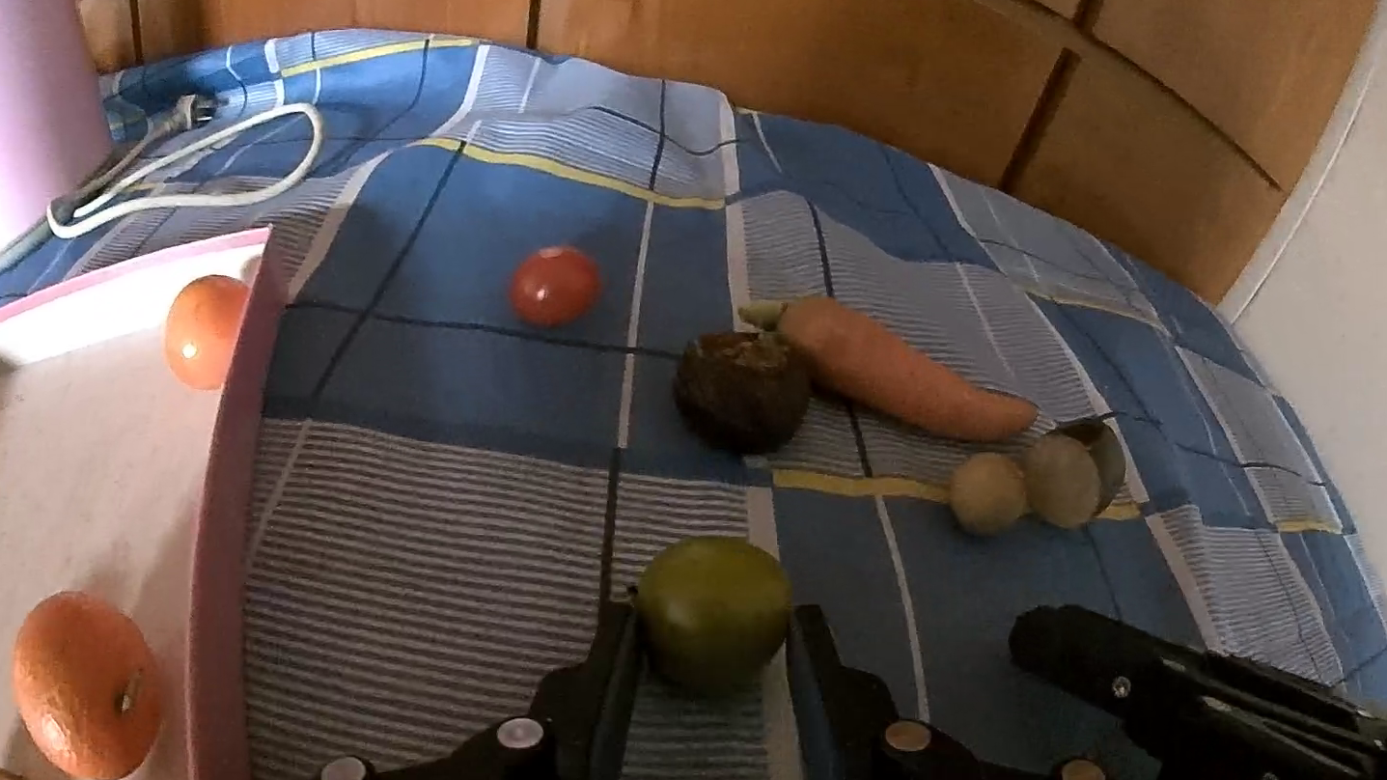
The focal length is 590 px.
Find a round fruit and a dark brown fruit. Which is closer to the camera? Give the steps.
Round fruit: pixel (712, 600), depth ≈ 11.3 cm
Dark brown fruit: pixel (744, 387), depth ≈ 16.6 cm
Depths: 11.3 < 16.6
Closer: round fruit
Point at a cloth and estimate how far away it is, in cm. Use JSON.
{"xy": [465, 474], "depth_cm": 14.7}
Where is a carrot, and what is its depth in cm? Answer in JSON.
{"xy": [851, 356], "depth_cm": 18.5}
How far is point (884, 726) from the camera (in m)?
0.08
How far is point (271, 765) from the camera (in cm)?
8.6
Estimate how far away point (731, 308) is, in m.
0.22
